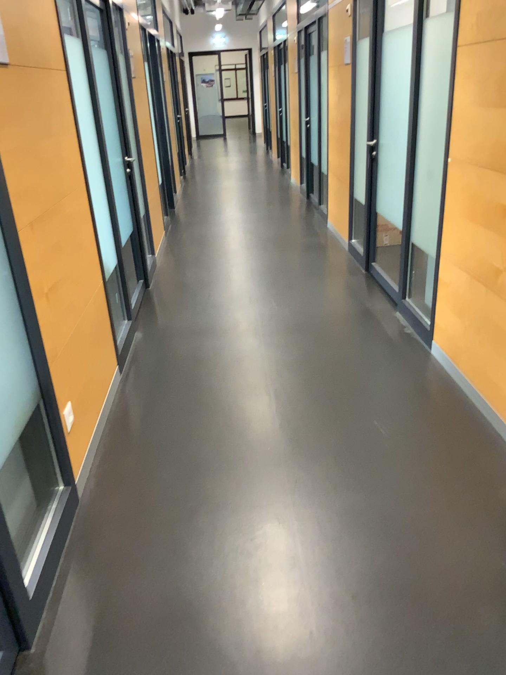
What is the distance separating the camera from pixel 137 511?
2150mm

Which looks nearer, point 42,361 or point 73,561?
point 42,361

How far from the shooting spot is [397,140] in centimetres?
406

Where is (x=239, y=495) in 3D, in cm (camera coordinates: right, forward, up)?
(-5, 220, -65)

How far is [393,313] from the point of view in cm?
384

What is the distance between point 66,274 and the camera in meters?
2.21

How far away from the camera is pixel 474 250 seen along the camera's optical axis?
2598mm

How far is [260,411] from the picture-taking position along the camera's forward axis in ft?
9.08

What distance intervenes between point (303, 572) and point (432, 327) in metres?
1.72

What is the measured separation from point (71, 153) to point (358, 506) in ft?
6.02

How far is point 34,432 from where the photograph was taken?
188 cm

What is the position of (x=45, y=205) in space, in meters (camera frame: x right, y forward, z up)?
(-0.75, 2.03, 0.45)

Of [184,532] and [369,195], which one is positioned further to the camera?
[369,195]

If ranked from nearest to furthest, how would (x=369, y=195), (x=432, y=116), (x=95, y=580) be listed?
(x=95, y=580) → (x=432, y=116) → (x=369, y=195)

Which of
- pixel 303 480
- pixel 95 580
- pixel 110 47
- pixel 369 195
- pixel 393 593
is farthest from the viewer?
pixel 369 195

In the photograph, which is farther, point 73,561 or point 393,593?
point 73,561

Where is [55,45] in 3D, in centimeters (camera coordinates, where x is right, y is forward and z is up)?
(-80, 228, 116)

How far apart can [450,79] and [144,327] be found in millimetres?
2378

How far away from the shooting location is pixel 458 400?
275 cm

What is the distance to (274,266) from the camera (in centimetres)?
486

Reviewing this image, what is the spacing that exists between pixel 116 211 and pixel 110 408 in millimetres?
1329

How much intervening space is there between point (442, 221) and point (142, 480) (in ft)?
6.17

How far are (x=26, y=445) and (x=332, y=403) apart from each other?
1490mm
